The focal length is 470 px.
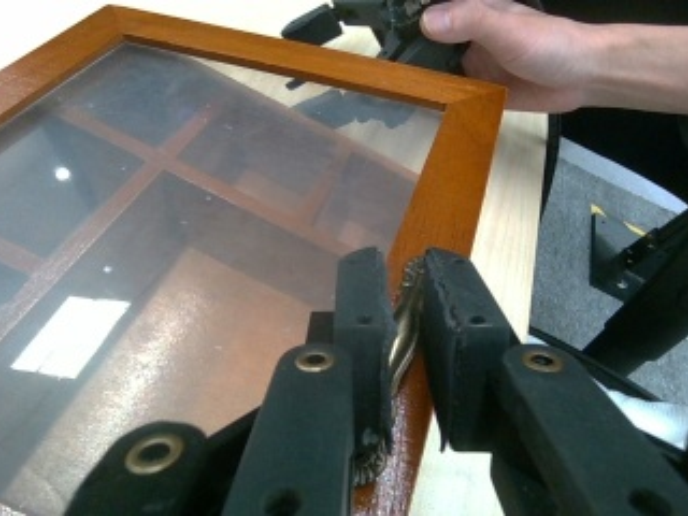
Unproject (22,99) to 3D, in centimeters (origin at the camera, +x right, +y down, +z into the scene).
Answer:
(-13.5, -6.6, 19.8)

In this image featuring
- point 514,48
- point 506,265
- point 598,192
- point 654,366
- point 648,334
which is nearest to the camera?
point 514,48

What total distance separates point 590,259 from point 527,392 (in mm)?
1627

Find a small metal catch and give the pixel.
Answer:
(403, 323)

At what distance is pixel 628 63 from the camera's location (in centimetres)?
28.6

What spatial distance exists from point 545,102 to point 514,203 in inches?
2.86

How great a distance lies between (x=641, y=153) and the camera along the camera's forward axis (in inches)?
53.51

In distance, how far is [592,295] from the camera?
4.627ft

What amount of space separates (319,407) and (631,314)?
1.605 ft

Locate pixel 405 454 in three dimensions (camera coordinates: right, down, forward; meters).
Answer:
(0.012, 0.038, 0.089)

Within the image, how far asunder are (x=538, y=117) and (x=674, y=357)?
1.27 m

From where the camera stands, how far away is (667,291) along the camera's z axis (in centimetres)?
41.7

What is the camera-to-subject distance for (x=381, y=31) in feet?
1.03

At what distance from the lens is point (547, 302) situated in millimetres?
1336

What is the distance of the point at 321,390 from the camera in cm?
6.6

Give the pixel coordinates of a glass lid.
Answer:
(117, 248)

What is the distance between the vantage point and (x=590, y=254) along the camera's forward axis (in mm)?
1507

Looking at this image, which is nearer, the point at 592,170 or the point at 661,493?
the point at 661,493

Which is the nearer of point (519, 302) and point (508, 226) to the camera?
point (519, 302)
